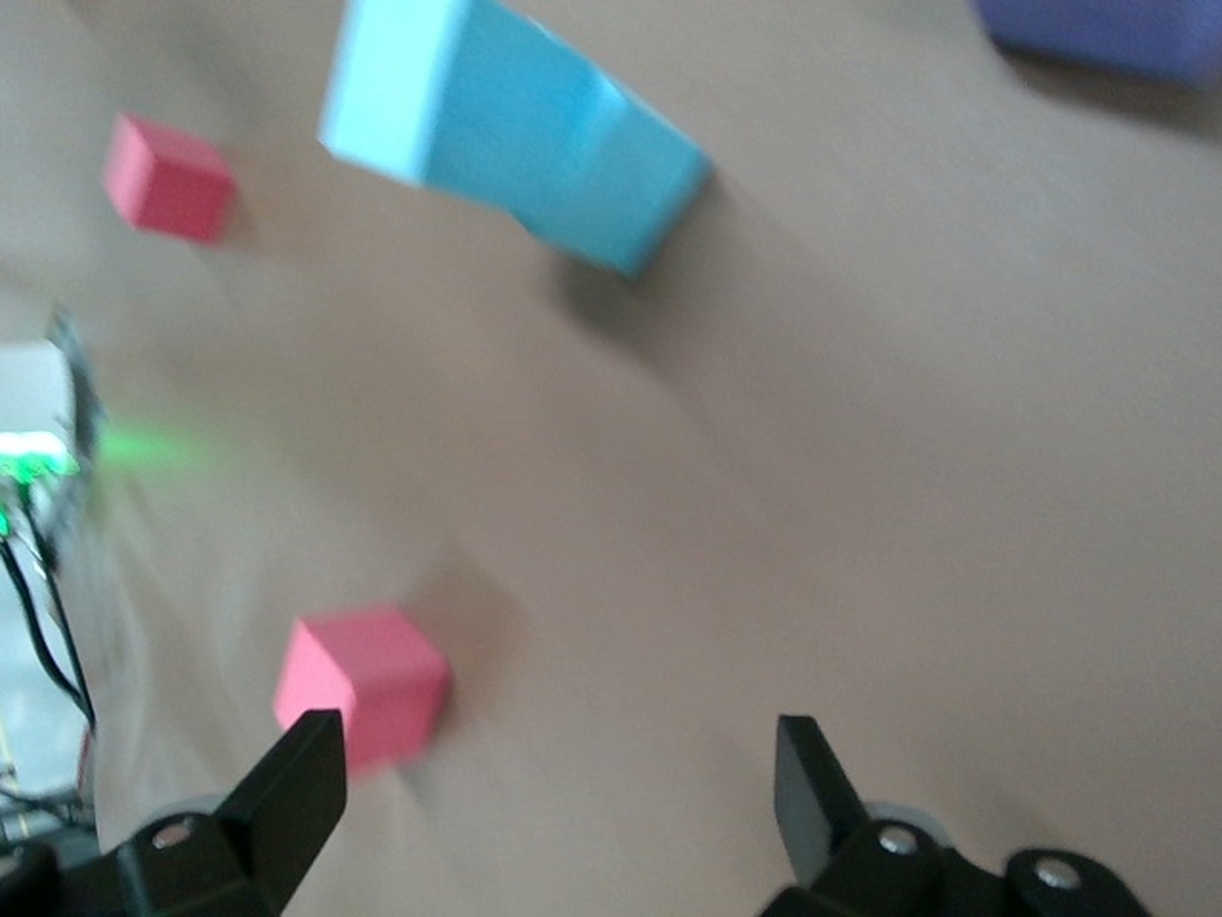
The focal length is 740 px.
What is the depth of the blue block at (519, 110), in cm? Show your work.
Real size ~ 5.8 cm
Opposite edges: (481, 203), (550, 36)
Size in the image = sqrt((550 - 481)**2 + (203 - 36)**2) = 181 px
Depth = focal length * real size / size in the image = 740 * 5.8 / 181 = 23.7 cm
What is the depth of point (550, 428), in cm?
35.9
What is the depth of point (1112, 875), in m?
0.10
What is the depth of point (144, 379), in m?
0.67
